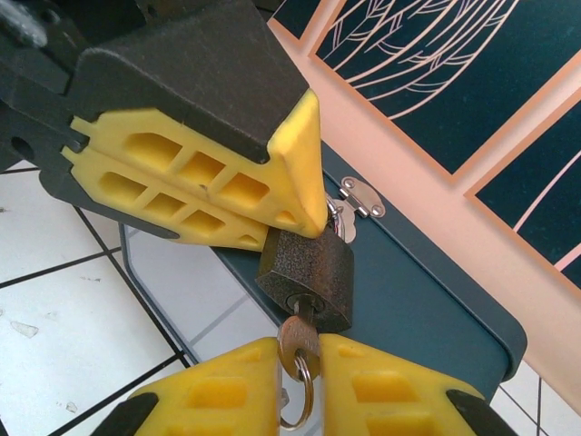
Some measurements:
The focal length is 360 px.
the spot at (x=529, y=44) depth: 453 mm
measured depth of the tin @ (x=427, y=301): 130 mm
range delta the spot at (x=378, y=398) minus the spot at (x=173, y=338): -184 mm
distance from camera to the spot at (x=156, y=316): 263 mm
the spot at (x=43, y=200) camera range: 281 mm
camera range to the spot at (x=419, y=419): 58 mm
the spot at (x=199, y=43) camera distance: 72 mm
